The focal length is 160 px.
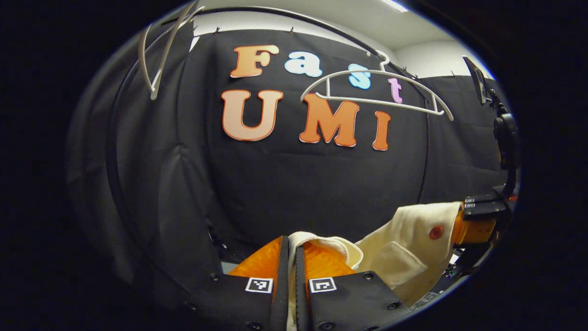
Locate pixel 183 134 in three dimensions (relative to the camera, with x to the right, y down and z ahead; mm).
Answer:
(-614, -196, 673)

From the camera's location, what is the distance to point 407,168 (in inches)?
36.31

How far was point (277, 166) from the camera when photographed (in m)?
0.797

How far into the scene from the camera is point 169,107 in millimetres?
578

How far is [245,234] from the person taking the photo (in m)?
0.827

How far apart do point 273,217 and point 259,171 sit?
1.014 ft

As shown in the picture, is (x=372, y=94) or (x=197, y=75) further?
(x=372, y=94)

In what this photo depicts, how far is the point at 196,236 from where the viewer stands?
638 mm

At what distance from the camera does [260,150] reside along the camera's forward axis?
777 millimetres

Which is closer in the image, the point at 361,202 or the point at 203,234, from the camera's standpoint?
the point at 203,234

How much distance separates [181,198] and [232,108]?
607 millimetres

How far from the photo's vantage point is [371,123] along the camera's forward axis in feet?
2.773

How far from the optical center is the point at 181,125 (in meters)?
0.659

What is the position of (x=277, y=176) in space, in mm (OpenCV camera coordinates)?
(-90, 65, 802)

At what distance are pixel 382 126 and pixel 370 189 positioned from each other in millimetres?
473

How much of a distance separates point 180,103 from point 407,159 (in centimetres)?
157.1
